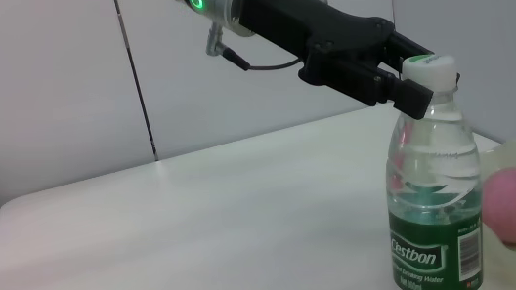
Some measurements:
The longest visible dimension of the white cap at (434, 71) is 32 mm.
